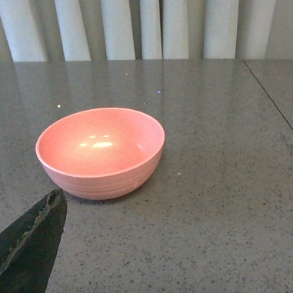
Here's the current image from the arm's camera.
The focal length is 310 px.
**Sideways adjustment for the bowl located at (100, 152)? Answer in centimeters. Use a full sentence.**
The side-to-side move that centers the gripper on the bowl located at (100, 152) is 8.0 centimeters left.

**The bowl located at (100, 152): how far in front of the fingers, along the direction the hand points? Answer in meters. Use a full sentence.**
For the fingertips to be even with the bowl located at (100, 152), the arm must advance 0.250 meters.

